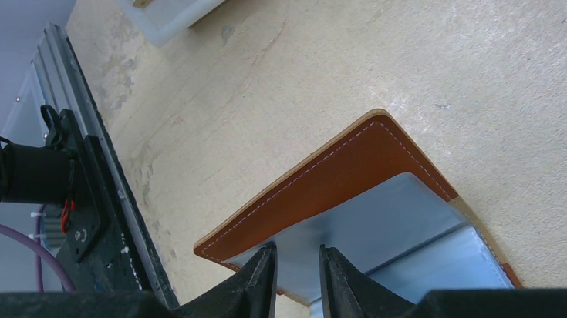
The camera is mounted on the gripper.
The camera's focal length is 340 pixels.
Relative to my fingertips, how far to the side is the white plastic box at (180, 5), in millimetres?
Left 96 millimetres
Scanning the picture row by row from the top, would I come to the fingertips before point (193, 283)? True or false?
True
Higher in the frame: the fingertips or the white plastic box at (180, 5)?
The white plastic box at (180, 5)
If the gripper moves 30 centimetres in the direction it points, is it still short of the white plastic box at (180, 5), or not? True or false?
False
